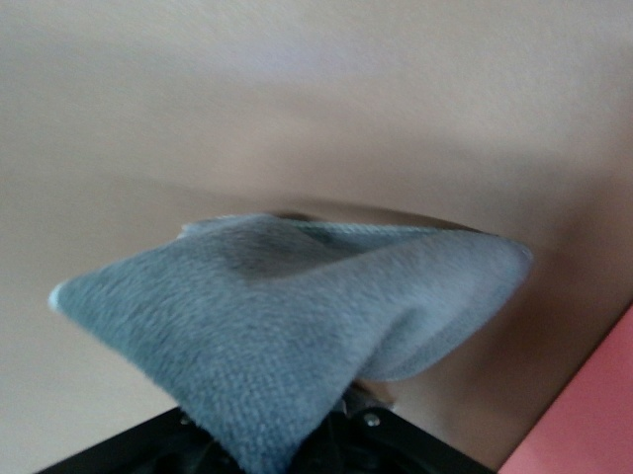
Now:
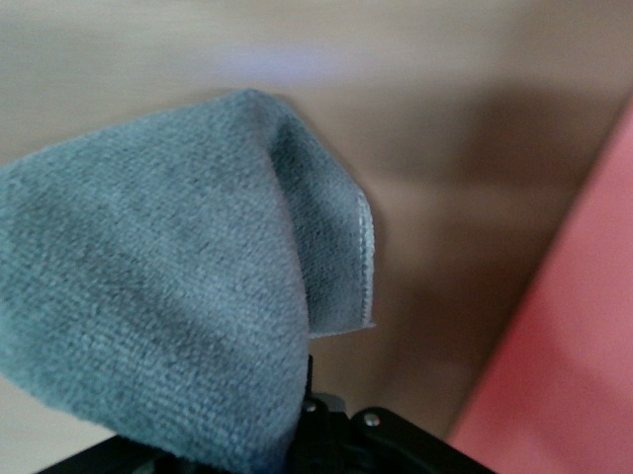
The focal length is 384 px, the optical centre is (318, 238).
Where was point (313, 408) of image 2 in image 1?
on the gripper
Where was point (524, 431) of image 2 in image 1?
[613, 443]
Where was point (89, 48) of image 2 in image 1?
[312, 59]
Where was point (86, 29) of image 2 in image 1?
[316, 45]
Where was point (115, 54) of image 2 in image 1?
[331, 67]
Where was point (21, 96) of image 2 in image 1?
[245, 88]
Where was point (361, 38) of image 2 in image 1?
[531, 83]
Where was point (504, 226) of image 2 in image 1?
[612, 256]
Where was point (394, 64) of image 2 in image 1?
[552, 107]
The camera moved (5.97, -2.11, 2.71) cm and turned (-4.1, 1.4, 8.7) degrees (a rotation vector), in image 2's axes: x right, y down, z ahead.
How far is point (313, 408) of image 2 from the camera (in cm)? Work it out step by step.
In image 1: it moves with the camera, so can't triangulate
Depth by eye ≈ 11.6 cm
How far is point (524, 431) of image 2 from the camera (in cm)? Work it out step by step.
In image 1: (613, 443)
Lens distortion: small
With the camera's turn undone = (613, 443) rotated by (4.1, -1.4, -8.7) degrees = (614, 362)
Disparity in x = 614 − 524 = 90 px
Pixels from centre = 614 − 318 = 296 px
Depth = (focal length × move right − pixels from centre × move ahead) ÷ disparity = (384 × 5.97 − 296 × 2.71) ÷ 90 = (2292.48 − 802.16) ÷ 90 = 1490.32 ÷ 90 = 16.6 cm
